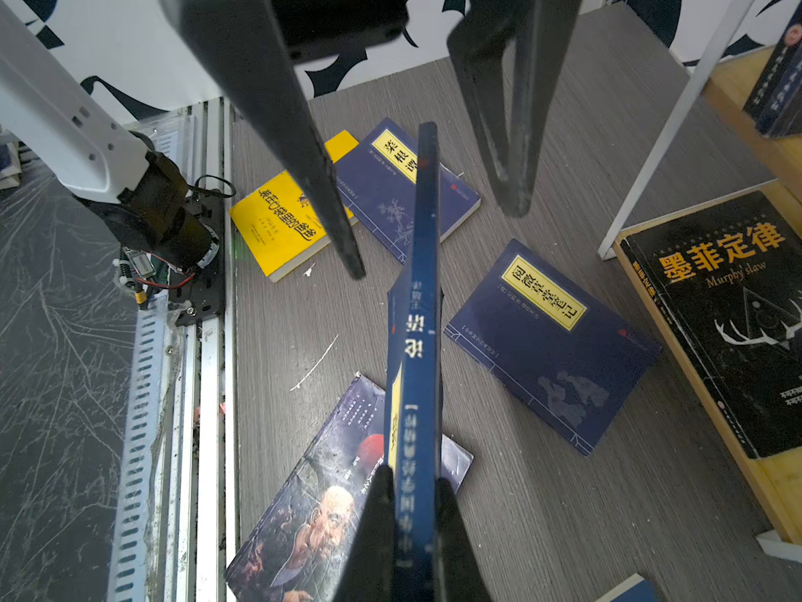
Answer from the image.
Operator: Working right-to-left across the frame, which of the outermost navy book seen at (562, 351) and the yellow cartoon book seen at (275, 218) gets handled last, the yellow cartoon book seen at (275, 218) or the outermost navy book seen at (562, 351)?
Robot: The yellow cartoon book.
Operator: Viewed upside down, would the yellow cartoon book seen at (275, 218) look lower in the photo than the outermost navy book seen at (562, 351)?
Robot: Yes.
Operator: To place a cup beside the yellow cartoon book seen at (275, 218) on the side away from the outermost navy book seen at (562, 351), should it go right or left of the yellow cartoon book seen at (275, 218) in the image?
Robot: Left.
